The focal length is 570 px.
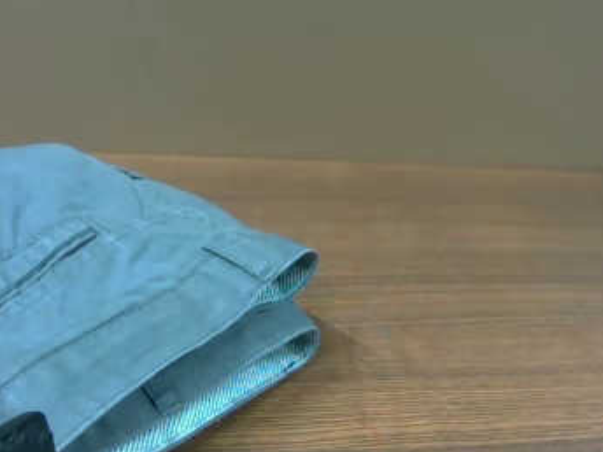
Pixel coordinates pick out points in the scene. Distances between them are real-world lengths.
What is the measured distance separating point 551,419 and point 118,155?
1.566ft

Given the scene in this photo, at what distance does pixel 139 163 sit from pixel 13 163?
0.706 ft

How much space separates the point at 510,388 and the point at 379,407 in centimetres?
8.8

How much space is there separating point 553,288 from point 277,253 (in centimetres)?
25.2

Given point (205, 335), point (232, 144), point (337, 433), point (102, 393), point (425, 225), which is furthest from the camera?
point (232, 144)

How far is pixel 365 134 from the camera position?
61.9 centimetres

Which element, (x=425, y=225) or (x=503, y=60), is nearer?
(x=425, y=225)

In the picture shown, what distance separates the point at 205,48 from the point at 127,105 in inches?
3.97

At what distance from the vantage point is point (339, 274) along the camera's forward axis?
445 millimetres

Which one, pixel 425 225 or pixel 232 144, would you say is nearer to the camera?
pixel 425 225

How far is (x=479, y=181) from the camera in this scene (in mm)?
611

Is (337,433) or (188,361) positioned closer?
(188,361)

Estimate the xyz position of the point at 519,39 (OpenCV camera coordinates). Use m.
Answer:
(0.223, -0.190, 0.571)

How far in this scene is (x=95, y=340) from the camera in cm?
25.8

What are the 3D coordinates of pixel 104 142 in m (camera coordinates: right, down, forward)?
(-0.204, -0.086, 0.606)

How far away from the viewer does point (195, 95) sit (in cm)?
58.4

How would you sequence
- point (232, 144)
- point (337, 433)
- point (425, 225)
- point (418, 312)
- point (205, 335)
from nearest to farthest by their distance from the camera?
1. point (205, 335)
2. point (337, 433)
3. point (418, 312)
4. point (425, 225)
5. point (232, 144)

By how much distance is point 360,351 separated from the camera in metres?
0.370

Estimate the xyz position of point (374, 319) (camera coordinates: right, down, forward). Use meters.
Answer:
(0.052, 0.066, 0.398)

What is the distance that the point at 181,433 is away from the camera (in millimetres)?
270

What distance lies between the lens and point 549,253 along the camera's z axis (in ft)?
1.616

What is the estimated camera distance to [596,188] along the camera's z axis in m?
0.620

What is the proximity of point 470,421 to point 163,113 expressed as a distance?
42.6 cm
